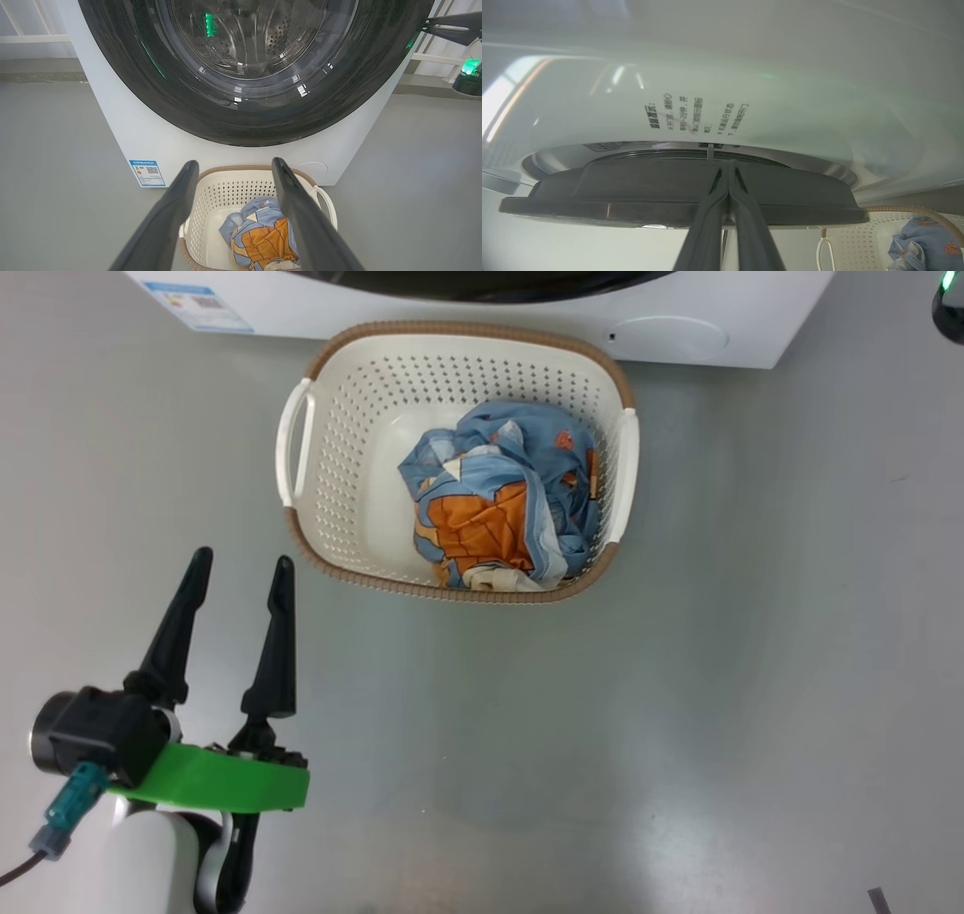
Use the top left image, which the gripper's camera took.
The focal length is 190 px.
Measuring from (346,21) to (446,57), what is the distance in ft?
4.833

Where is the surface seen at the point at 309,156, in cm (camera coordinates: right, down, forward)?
(17.3, 6.1, 46.5)

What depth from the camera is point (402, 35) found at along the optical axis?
0.841 ft

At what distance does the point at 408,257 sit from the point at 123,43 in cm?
72.7

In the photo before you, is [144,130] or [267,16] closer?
[267,16]

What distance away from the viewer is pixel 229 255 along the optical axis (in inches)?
16.32

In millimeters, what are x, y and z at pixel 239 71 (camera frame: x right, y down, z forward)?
(-1, -114, 356)

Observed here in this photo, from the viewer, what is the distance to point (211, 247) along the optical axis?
1.389 feet

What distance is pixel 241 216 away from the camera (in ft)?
1.506

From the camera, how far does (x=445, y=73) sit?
4.050ft

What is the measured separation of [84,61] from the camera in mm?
297

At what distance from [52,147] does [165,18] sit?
696 mm

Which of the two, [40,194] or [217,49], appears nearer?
[217,49]

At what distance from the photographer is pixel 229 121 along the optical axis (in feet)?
1.150

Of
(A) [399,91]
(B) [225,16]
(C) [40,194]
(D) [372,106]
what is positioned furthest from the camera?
(A) [399,91]

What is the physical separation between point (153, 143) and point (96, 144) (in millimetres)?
413

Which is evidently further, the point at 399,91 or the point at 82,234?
the point at 399,91

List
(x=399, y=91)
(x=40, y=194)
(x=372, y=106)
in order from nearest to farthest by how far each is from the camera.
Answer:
(x=372, y=106) → (x=40, y=194) → (x=399, y=91)

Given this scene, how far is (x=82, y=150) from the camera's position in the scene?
2.074 ft

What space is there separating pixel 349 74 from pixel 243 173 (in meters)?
0.300

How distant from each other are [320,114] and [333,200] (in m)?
0.326

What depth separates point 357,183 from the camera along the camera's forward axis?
587 mm

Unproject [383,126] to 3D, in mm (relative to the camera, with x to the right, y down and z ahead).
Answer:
(659, -24, 849)
